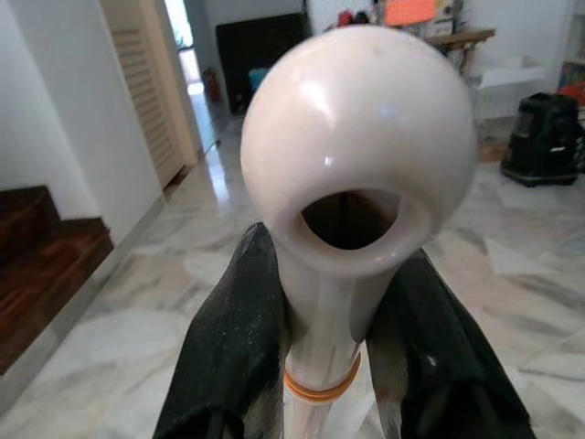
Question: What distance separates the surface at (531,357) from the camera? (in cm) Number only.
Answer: 97.5

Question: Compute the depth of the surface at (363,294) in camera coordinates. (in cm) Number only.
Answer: 6.5

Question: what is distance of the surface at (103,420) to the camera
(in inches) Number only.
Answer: 38.2

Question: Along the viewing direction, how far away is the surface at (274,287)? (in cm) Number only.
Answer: 6.9

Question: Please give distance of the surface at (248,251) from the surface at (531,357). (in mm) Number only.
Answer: 1152

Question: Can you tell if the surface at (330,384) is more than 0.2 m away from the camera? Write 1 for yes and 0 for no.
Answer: 0

